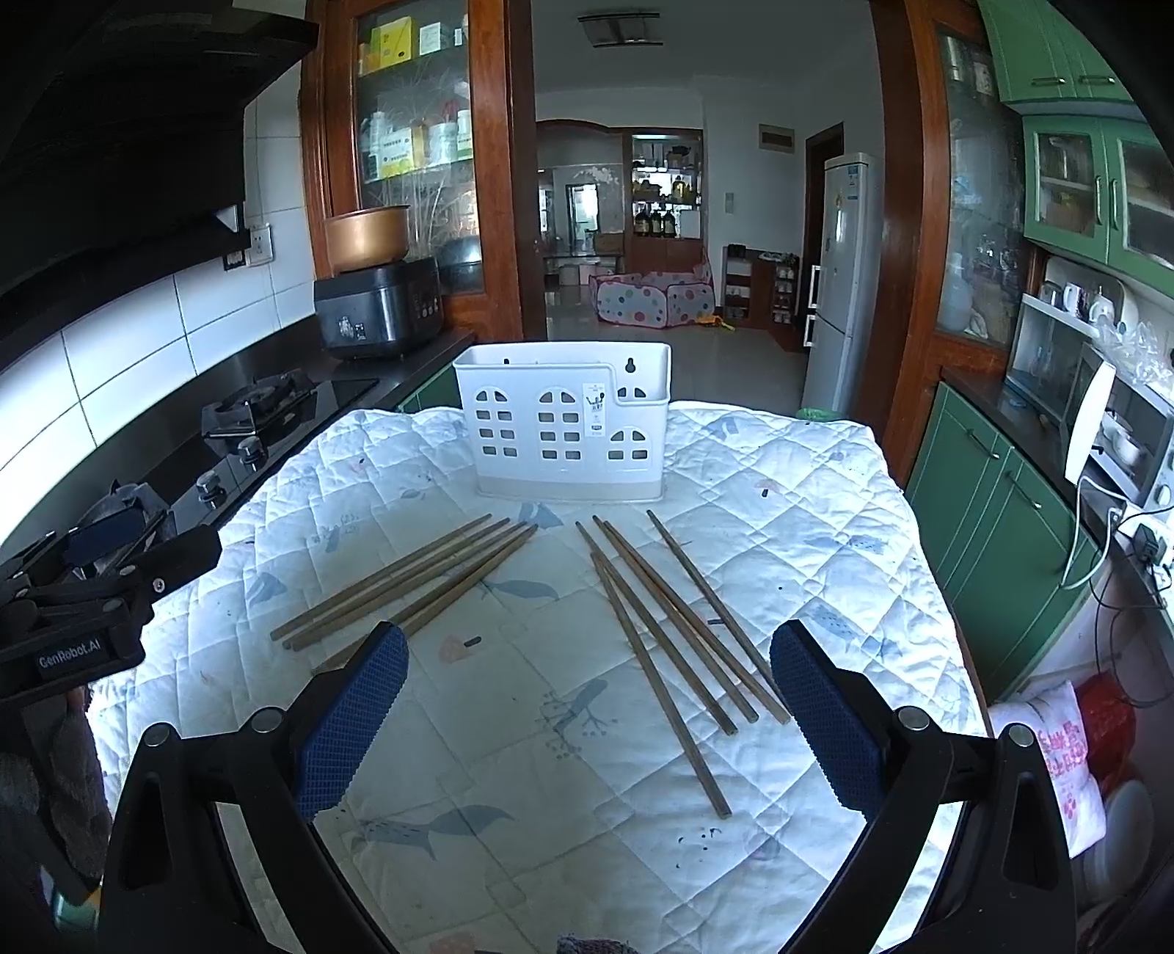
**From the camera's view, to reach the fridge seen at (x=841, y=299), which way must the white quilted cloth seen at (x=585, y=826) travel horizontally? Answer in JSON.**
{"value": "right"}

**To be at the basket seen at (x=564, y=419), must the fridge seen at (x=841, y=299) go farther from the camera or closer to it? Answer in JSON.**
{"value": "closer"}

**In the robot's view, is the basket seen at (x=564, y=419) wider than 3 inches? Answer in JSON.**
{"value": true}

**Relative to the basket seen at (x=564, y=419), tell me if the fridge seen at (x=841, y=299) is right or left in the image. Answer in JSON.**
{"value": "right"}

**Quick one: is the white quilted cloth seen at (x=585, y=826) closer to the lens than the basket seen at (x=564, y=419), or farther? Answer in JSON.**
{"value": "closer"}

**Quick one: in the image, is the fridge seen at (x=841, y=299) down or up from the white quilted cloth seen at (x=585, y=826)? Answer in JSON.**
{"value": "up"}

